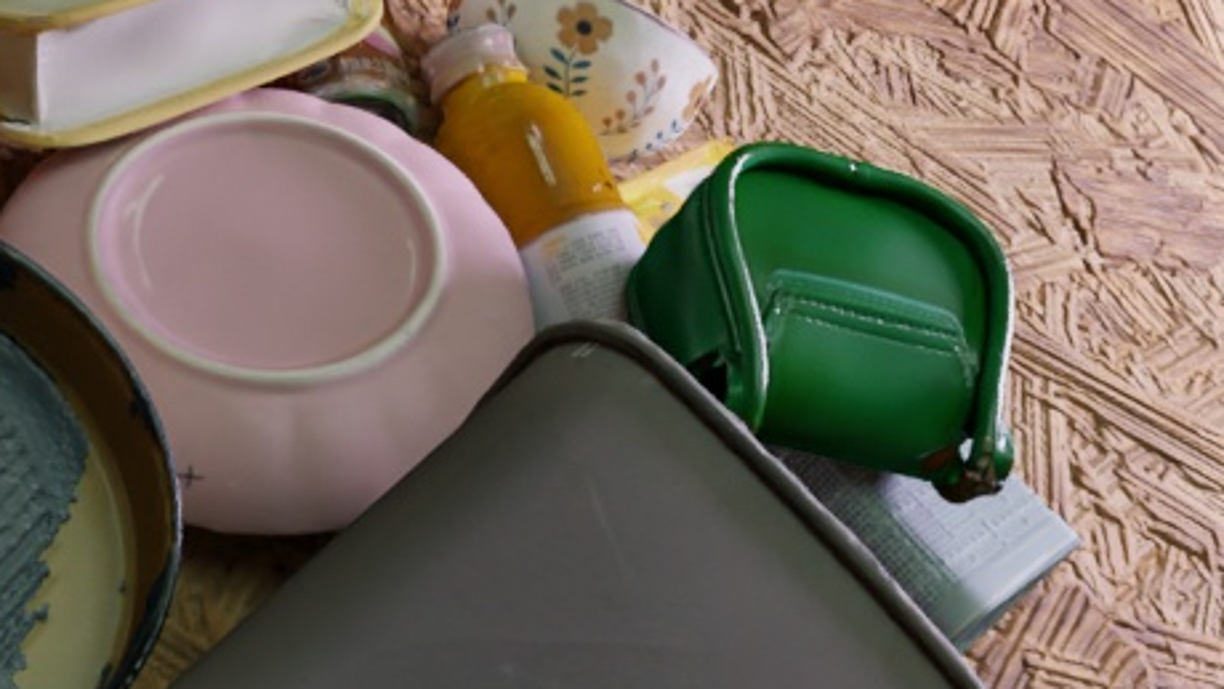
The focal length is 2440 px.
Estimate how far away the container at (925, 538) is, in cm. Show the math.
Endpoints: (780, 450), (966, 649)
Physical size ≈ 10.4 cm
Apparent size = √((966 - 780)² + (649 - 450)²) = 272 px
Distance = focal length · physical size / apparent size = 2440 · 10.4 / 272 = 93.3 cm
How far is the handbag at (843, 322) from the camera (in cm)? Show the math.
Endpoints: (624, 315), (1010, 315)
Physical size ≈ 13.6 cm
Apparent size = 1010 - 624 = 386 px
Distance = focal length · physical size / apparent size = 2440 · 13.6 / 386 = 86.0 cm
